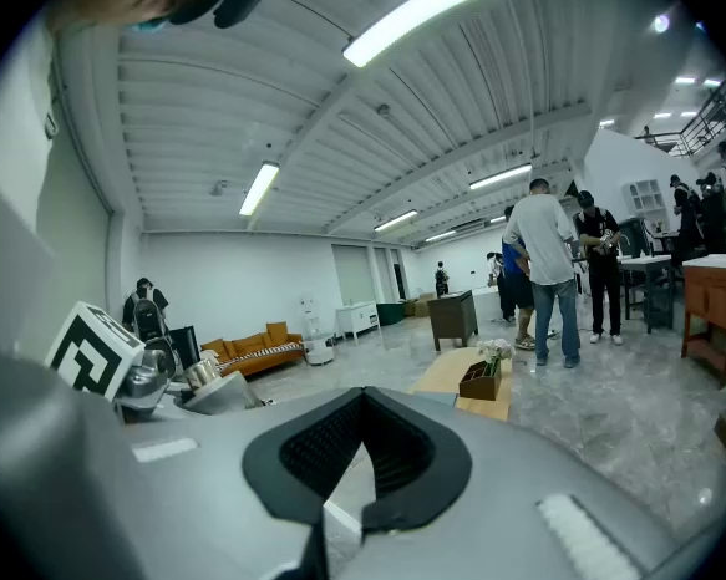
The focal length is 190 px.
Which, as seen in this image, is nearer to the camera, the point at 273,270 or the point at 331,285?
the point at 273,270

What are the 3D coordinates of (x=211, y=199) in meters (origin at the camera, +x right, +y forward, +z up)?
(-2.264, 2.221, 1.367)

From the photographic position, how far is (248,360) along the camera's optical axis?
2.536 meters

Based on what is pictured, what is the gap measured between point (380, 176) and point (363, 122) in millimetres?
1127

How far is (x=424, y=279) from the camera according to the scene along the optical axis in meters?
6.435

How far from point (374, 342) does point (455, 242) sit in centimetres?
409.4

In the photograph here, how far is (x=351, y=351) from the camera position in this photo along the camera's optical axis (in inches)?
131.77

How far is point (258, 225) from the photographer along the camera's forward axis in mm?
3351

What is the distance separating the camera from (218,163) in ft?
5.422

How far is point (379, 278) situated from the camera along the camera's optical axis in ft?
18.122

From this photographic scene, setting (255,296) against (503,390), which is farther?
(255,296)

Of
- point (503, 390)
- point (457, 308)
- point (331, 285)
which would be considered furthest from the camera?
point (331, 285)

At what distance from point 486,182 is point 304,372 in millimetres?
4263

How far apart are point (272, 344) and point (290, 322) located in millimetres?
654

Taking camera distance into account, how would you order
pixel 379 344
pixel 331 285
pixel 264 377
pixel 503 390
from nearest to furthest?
pixel 503 390 → pixel 264 377 → pixel 379 344 → pixel 331 285

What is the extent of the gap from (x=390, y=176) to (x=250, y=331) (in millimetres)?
3656

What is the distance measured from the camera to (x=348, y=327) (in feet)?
14.292

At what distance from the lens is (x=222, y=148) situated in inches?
57.99

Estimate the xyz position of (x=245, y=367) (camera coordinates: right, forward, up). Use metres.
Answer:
(-1.763, 2.435, -1.160)

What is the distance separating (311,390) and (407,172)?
3.432 meters

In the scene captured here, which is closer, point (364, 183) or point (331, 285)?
point (364, 183)

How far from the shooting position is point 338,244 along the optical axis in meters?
4.953

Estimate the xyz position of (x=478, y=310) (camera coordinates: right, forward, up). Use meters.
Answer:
(2.257, 3.313, -0.389)
